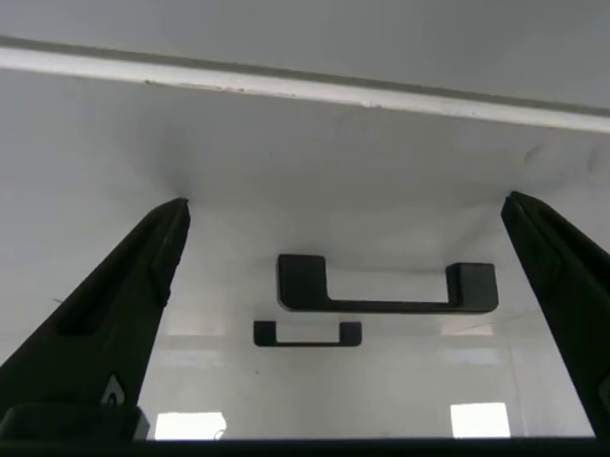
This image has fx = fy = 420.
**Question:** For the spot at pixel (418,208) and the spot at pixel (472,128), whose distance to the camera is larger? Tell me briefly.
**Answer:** Looks like the spot at pixel (418,208).

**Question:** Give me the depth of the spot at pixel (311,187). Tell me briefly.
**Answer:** Looks like 4.8 inches.

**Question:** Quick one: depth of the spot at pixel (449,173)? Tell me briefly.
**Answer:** About 4.5 inches.

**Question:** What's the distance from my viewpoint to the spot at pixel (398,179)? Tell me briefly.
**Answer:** About 4.6 inches.

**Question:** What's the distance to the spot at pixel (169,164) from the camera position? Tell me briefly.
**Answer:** Estimated at 4.5 inches.

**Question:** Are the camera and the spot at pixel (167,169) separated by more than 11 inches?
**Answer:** No

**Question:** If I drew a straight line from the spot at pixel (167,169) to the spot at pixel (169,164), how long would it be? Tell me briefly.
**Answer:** It comes to 0.1 inches.

